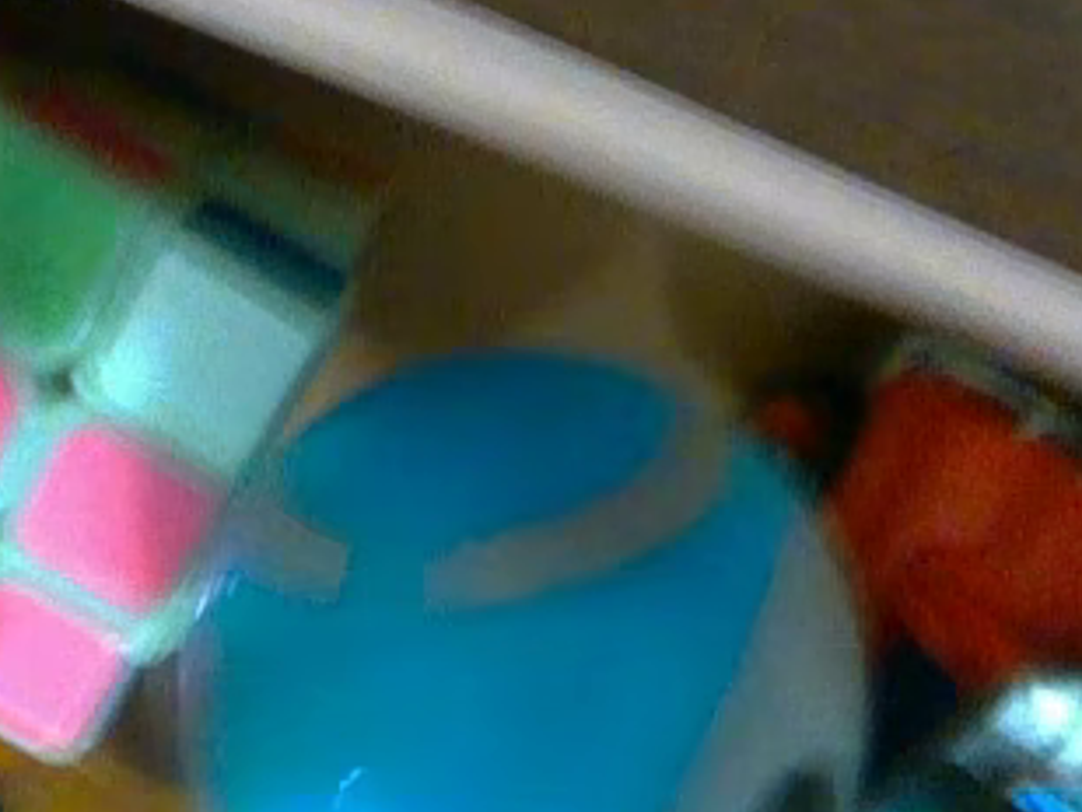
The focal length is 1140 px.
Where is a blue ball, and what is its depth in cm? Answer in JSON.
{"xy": [526, 663], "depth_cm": 8.8}
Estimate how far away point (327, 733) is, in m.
0.090
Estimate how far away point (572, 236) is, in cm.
15.2
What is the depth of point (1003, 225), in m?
0.149
